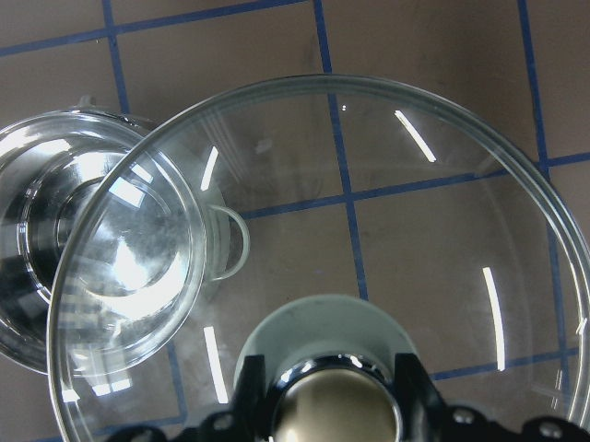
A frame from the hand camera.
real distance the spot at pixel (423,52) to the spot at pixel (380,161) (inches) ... 5.3
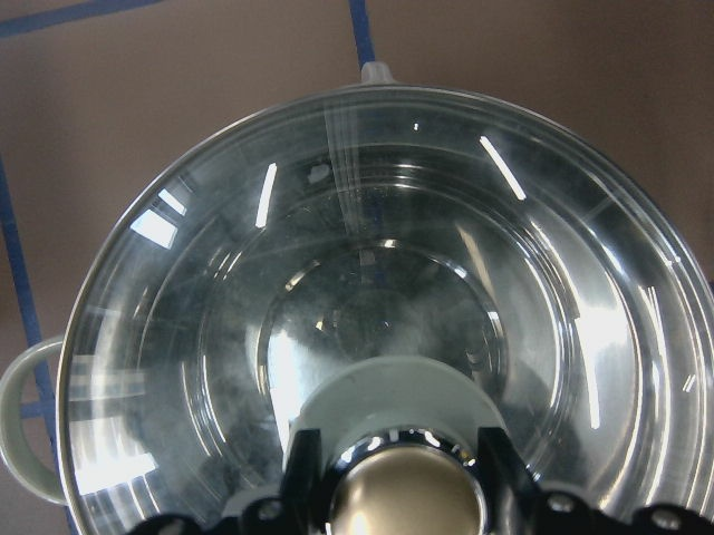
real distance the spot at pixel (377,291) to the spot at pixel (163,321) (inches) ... 4.2
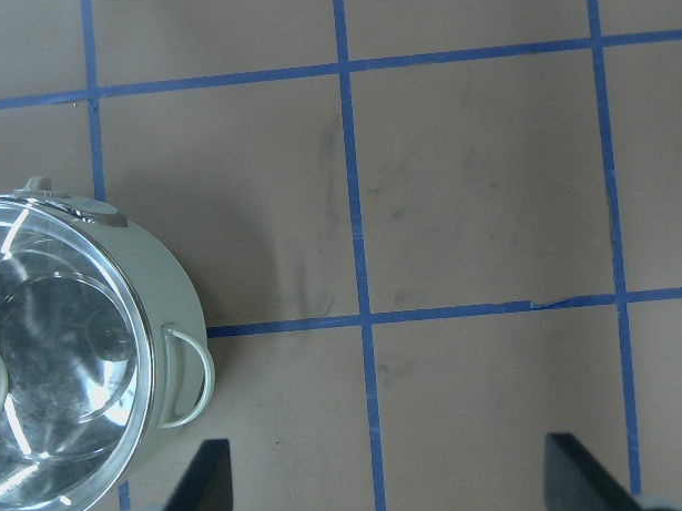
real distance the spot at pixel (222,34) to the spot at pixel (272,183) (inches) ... 5.8
